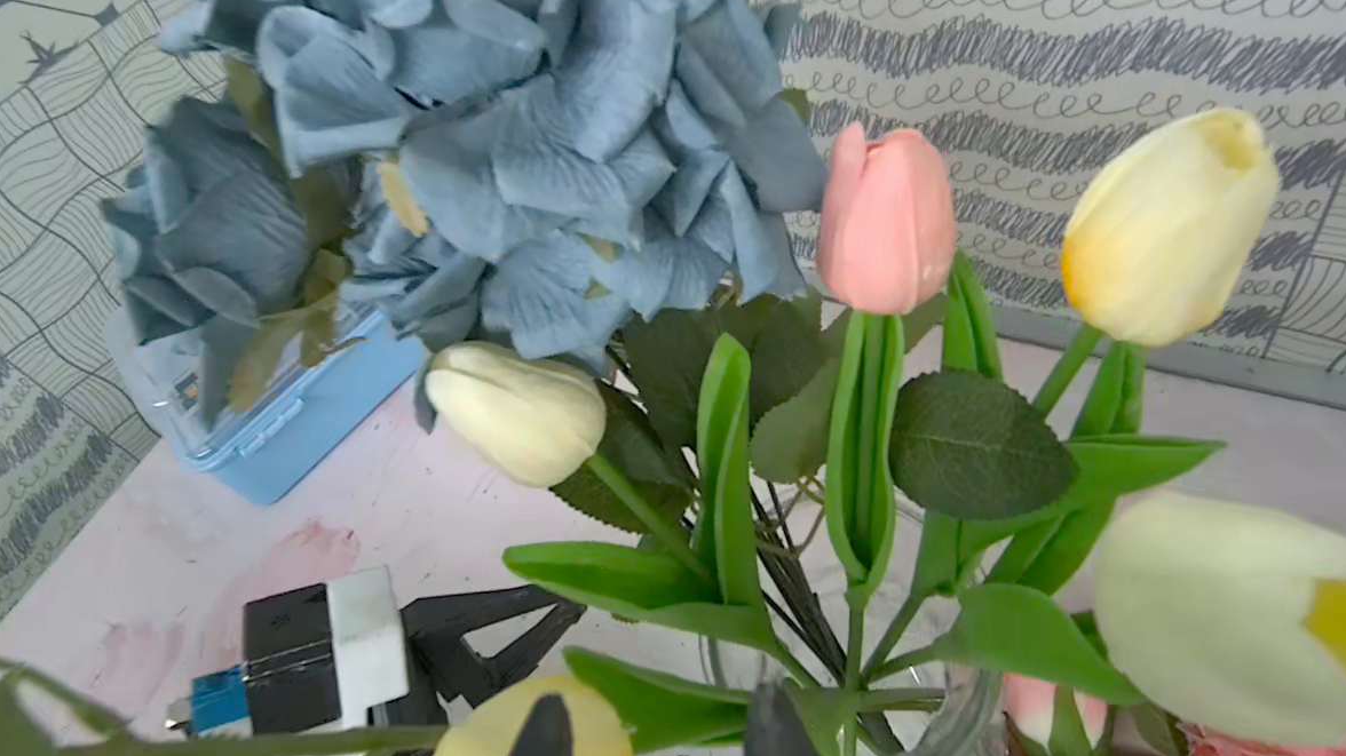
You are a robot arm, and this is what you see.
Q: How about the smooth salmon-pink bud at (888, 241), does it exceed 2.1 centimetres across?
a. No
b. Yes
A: b. Yes
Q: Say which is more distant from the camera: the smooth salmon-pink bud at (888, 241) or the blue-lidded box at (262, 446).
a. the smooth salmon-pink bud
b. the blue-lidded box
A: b. the blue-lidded box
